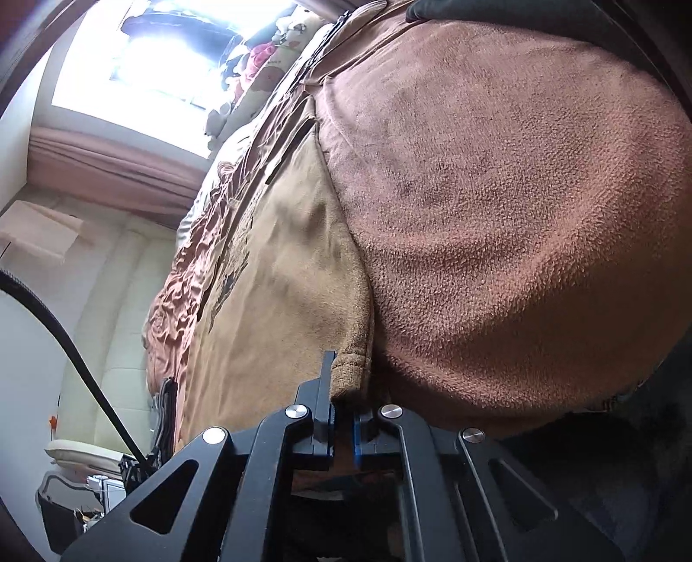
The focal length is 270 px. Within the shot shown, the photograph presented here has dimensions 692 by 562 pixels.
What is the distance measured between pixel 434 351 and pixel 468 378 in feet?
0.056

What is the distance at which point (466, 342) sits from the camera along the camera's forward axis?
0.088m

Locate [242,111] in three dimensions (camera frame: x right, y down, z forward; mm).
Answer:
(-597, -1114, 1319)

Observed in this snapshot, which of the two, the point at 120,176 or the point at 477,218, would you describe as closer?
the point at 477,218

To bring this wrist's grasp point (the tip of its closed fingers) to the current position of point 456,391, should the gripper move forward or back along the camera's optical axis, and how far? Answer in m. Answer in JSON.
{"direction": "back", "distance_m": 0.039}

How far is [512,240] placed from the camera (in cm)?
8.1

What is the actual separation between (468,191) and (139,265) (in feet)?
6.197

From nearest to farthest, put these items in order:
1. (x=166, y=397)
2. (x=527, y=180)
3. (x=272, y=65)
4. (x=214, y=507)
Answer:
(x=214, y=507)
(x=527, y=180)
(x=166, y=397)
(x=272, y=65)

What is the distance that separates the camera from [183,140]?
134.7cm

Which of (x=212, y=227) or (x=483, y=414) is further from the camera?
(x=212, y=227)

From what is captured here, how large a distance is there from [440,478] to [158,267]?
6.131ft

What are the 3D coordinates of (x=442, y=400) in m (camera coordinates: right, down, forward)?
(0.039, 0.041, 0.095)

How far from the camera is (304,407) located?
0.277ft

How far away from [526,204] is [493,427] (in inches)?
3.36

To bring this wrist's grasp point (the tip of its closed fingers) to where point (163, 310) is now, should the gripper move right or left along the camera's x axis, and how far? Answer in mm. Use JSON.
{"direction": "left", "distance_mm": 700}

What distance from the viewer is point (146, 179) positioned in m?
1.315

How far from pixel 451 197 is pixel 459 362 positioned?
0.068m

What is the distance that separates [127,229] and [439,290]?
2229 mm

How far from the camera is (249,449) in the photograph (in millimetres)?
69

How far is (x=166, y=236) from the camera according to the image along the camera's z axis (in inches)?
65.13

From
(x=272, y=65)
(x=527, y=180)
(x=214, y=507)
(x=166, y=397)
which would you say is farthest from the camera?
(x=272, y=65)

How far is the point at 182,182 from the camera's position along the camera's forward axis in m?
1.422

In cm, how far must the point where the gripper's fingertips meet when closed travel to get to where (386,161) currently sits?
12.0

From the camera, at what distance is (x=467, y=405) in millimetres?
88

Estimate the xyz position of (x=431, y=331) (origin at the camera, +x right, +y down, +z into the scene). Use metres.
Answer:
(0.035, 0.014, 0.100)

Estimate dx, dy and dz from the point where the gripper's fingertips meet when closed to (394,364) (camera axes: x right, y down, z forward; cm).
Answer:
(2.1, -0.8, -2.1)

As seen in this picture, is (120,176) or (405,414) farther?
(120,176)
